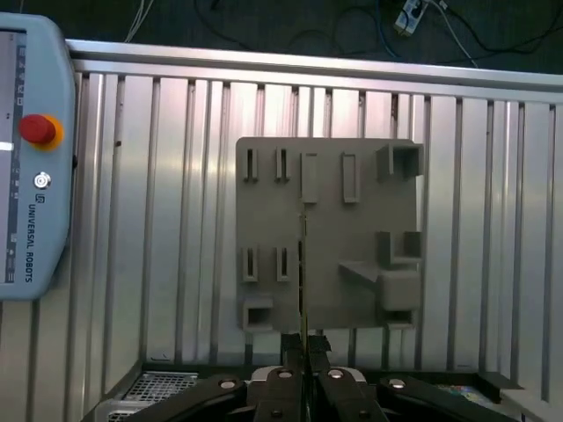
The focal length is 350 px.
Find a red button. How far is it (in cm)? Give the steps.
Position in the image: (36, 127)
Endpoints: (37, 114), (37, 143)
Size in pixels = 143 - 114 = 29 px
Real size ≈ 2.8 cm
Depth = focal length × real size / size in pixels = 350 × 2.8 / 29 = 33.8 cm
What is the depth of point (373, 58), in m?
1.247
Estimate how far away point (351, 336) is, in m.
0.401
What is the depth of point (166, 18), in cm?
121.0
